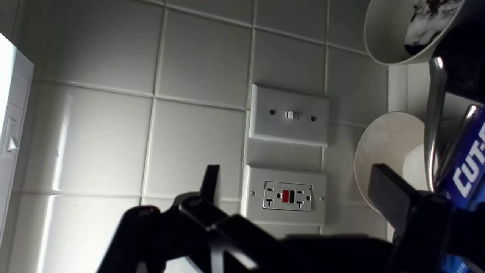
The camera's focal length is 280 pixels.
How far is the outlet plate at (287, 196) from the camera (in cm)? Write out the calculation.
True size ≈ 3.3 cm
Edges: (286, 209), (288, 183)
Size in pixels = sqrt((288 - 286)^2 + (209 - 183)^2) = 26 px
Depth = focal length * true size / size in pixels = 280 * 3.3 / 26 = 35.5 cm
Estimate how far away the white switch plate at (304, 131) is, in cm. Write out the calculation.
True size ≈ 6.6 cm
Edges: (286, 142), (292, 93)
Size in pixels = sqrt((292 - 286)^2 + (142 - 93)^2) = 49 px
Depth = focal length * true size / size in pixels = 280 * 6.6 / 49 = 37.7 cm
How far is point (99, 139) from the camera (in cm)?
29.4
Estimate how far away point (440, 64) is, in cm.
27.2
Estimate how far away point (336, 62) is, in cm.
40.1
